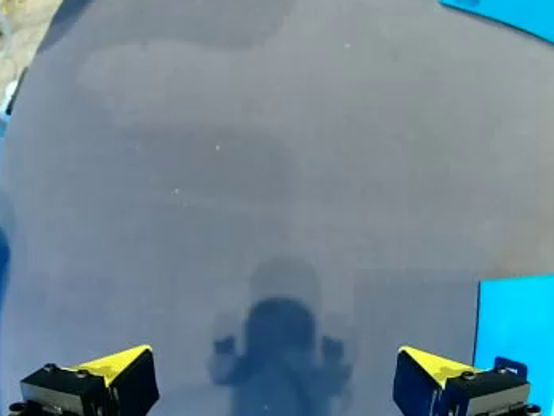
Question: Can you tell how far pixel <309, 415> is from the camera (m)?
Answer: ~0.295 m

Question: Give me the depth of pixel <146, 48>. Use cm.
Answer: ~39.7 cm

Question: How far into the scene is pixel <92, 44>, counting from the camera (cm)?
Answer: ~40.6 cm

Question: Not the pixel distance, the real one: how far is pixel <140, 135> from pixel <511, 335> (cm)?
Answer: ~48.5 cm

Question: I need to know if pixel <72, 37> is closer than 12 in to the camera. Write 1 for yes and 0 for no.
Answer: 0

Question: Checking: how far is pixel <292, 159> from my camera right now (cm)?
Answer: ~35.4 cm

